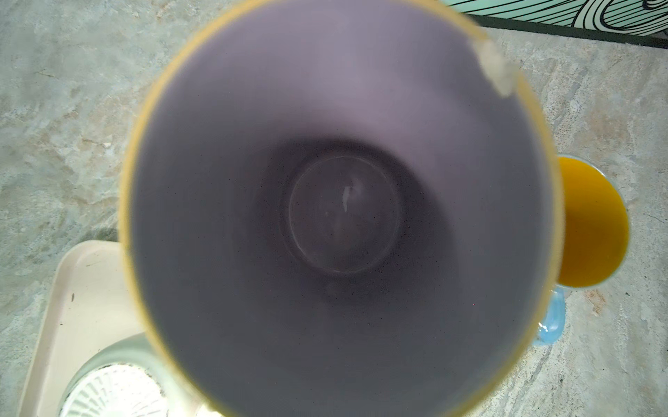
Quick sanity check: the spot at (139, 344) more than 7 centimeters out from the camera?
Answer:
Yes
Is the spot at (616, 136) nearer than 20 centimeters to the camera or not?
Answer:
No
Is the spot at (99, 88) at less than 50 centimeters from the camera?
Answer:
Yes
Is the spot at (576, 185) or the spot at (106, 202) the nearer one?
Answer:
The spot at (576, 185)
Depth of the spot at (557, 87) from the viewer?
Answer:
30 centimeters
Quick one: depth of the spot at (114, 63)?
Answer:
29 centimeters
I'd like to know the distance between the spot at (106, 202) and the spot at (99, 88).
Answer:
14 centimeters
